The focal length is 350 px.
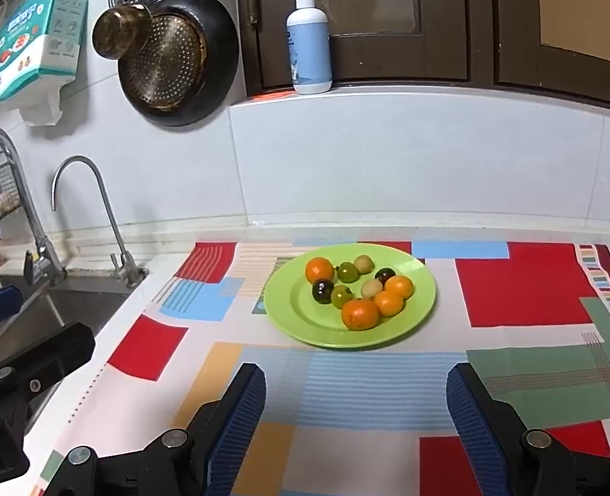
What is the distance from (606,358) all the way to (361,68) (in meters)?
0.53

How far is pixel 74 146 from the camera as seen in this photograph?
60.0cm

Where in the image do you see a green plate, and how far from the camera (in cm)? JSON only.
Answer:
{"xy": [289, 316], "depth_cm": 41.4}

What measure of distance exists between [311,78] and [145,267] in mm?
439

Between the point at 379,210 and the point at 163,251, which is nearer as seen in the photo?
the point at 379,210

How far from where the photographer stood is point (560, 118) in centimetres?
39.1

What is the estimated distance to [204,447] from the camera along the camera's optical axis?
7.3 cm

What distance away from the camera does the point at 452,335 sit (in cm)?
36.3

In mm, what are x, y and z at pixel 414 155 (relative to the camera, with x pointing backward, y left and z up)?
(-484, -156, 137)

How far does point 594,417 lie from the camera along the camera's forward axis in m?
0.22

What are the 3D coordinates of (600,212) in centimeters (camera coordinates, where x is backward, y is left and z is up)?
(-43.7, -49.4, 7.2)

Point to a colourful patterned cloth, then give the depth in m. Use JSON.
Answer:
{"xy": [379, 394], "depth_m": 0.310}

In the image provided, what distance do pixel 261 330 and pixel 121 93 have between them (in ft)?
1.59

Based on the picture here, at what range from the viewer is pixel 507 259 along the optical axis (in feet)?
1.53

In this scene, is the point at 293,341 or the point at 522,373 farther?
the point at 293,341

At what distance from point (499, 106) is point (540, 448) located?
19.17 inches

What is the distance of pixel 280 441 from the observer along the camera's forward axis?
281 mm

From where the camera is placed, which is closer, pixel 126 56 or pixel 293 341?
pixel 293 341

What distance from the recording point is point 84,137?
1.918ft
